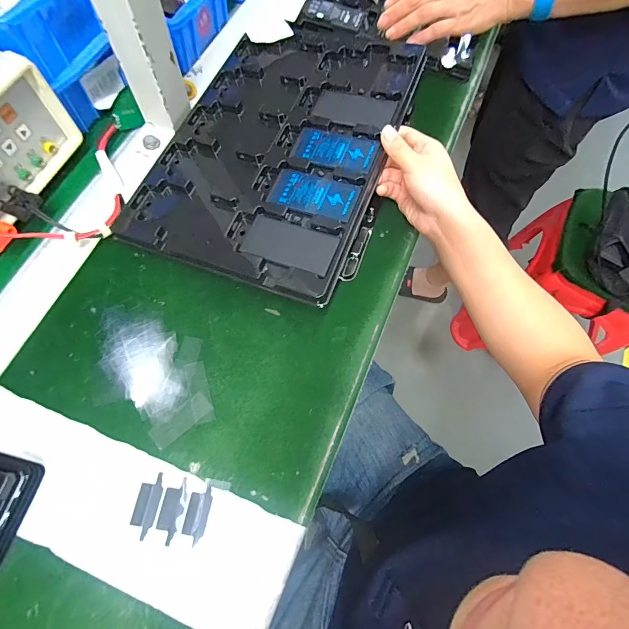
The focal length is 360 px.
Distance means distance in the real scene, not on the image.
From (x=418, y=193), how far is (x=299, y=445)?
264 mm

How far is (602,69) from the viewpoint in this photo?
45.7 cm

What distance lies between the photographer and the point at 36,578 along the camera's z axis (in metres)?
0.272

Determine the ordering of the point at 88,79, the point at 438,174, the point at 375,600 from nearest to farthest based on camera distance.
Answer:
the point at 375,600, the point at 438,174, the point at 88,79

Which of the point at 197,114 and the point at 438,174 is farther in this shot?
the point at 197,114

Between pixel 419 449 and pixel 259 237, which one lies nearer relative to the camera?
pixel 259 237

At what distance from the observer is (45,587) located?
27.2 cm

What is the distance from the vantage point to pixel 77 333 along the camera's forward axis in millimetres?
339

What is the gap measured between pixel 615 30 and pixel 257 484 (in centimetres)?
62.9

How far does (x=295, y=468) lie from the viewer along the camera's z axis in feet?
1.010

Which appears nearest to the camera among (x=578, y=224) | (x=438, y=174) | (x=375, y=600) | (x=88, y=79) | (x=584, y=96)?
(x=375, y=600)

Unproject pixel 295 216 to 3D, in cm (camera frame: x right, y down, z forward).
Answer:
(-1.8, -9.4, 35.0)

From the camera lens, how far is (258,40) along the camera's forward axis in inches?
17.77

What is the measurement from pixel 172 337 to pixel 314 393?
0.145m

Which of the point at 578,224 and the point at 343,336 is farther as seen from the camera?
the point at 578,224

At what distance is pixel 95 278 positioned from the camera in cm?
36.0

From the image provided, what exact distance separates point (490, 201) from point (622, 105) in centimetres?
24.0

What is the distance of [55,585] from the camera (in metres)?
0.272

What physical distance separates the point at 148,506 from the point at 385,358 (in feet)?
2.813

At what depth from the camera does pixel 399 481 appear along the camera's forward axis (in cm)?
50.7

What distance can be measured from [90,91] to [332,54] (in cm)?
27.5

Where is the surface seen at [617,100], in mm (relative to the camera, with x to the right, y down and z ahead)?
(421, -297, 499)

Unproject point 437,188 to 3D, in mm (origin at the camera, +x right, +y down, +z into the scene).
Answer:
(120, -121, 348)
